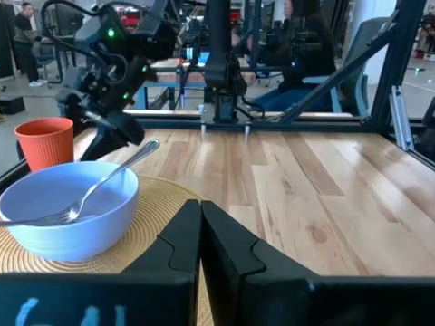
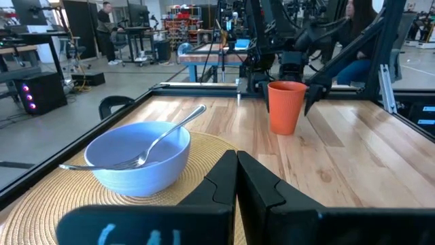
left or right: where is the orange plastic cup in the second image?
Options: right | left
right
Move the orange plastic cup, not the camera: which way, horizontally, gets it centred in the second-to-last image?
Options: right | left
right
